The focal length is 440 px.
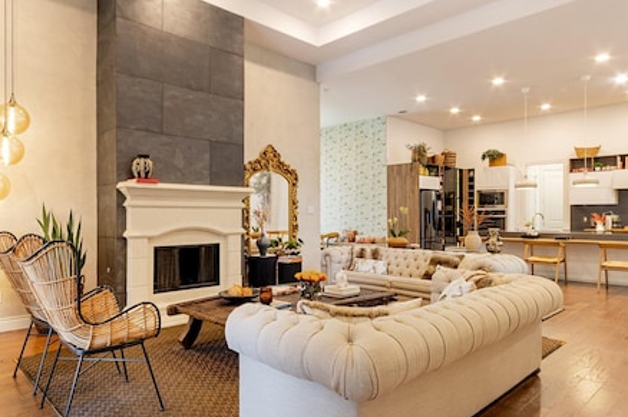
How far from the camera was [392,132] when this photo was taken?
33.9 feet

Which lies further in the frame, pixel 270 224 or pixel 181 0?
pixel 270 224

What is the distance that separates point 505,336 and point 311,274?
1618 mm

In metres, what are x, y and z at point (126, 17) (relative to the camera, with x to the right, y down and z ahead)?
(-1.99, -2.02, 4.49)

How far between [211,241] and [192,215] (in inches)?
16.8

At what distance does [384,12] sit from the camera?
18.7ft

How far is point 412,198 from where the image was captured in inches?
383

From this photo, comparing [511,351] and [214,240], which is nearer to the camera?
[511,351]

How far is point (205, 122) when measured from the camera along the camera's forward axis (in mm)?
5169

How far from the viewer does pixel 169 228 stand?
4725mm

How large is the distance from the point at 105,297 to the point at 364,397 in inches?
88.3

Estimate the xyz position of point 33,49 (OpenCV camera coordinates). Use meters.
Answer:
(-2.92, -1.66, 4.32)

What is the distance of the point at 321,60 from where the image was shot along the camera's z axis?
727 cm

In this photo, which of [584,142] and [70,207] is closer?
[70,207]

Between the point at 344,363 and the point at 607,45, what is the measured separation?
6434mm

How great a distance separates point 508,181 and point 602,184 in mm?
1726

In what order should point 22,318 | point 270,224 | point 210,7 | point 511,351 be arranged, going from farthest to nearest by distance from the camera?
point 270,224 > point 210,7 > point 22,318 > point 511,351

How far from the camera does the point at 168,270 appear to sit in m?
4.83

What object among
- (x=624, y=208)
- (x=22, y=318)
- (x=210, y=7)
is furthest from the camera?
(x=624, y=208)

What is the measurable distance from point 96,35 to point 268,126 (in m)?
2.71

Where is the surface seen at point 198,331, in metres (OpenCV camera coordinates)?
(-1.03, 1.09, 3.76)

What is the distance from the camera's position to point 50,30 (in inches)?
175

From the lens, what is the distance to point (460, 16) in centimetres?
562
